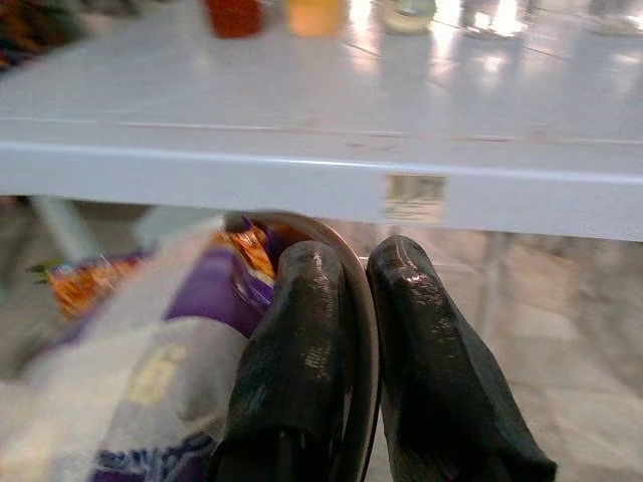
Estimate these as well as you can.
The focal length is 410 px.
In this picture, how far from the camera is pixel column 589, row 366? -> 88.4 cm
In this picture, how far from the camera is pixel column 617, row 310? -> 97.1 cm
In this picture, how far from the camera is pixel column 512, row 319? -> 96.8 cm
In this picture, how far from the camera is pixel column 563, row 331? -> 94.0 cm
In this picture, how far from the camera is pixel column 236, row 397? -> 6.0 cm
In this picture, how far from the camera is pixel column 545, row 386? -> 86.2 cm
